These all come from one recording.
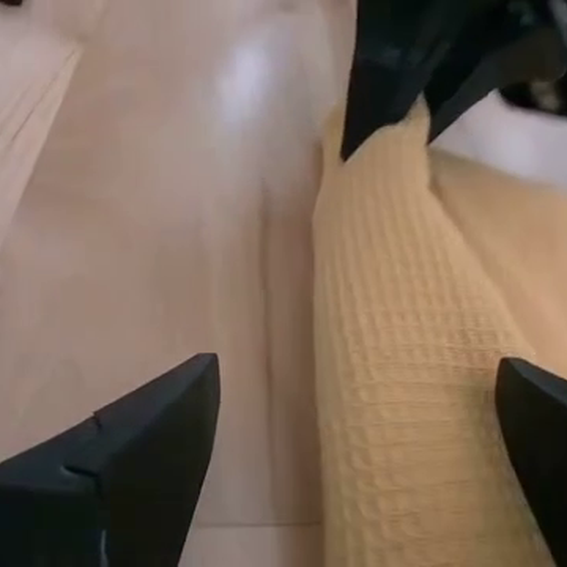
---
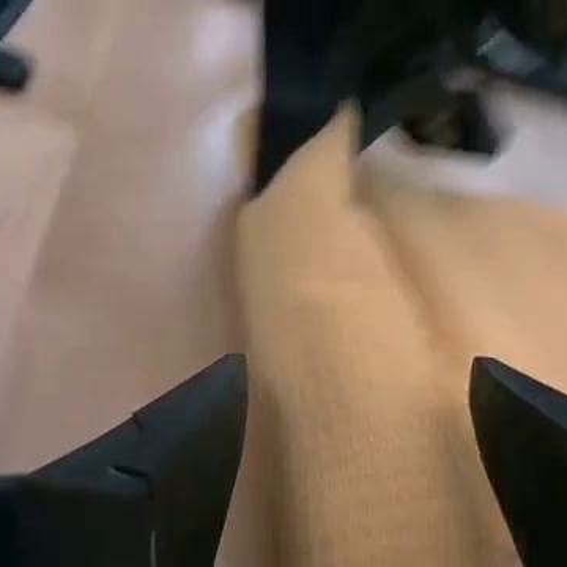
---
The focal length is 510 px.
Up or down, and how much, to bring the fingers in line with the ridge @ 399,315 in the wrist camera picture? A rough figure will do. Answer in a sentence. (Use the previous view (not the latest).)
Offset is 5 mm up.

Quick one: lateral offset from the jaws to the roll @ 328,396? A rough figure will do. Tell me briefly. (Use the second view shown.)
Something like 7 mm to the left.

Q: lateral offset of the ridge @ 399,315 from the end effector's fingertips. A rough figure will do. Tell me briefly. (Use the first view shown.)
Should be 10 mm to the right.

